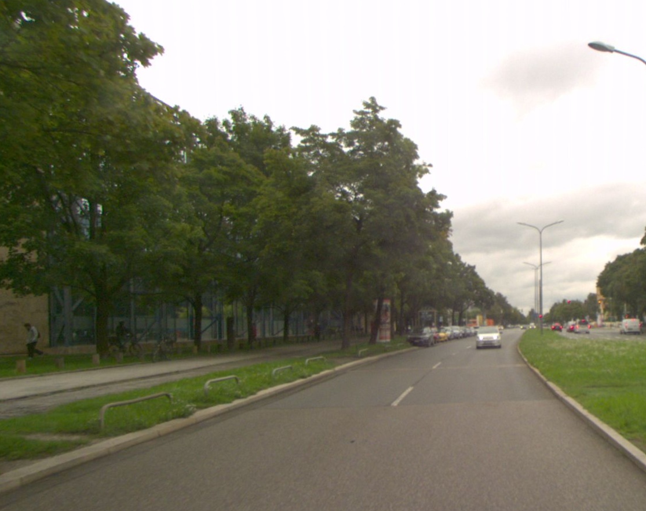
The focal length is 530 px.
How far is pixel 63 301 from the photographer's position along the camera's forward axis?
36.7 m

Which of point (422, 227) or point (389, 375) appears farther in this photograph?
point (422, 227)

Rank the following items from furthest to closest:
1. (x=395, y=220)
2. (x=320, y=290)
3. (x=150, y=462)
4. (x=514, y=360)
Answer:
(x=320, y=290), (x=395, y=220), (x=514, y=360), (x=150, y=462)

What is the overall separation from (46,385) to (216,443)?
1013cm

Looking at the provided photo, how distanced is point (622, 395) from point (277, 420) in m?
6.67

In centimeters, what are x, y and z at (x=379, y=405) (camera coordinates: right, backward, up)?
(125, -1089, -312)

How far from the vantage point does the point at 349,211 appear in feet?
86.7

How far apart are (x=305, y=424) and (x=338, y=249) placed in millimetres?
18150

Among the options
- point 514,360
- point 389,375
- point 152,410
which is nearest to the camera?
point 152,410

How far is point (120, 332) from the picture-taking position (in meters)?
30.5

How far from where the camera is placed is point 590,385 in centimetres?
1046

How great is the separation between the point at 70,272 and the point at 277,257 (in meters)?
9.30

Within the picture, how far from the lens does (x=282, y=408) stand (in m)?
11.6

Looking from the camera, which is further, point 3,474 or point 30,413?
point 30,413

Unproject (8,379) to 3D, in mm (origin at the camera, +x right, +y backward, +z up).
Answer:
(-8221, -17338, -3579)

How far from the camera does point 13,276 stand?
72.5 feet

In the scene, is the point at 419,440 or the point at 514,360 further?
the point at 514,360

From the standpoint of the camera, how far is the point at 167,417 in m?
9.65

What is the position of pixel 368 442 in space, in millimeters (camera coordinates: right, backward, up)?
(687, -7449, -2669)

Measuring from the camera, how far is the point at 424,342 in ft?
131

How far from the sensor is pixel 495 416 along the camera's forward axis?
855 cm

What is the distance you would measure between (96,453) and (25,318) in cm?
2990

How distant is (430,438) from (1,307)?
31.8m
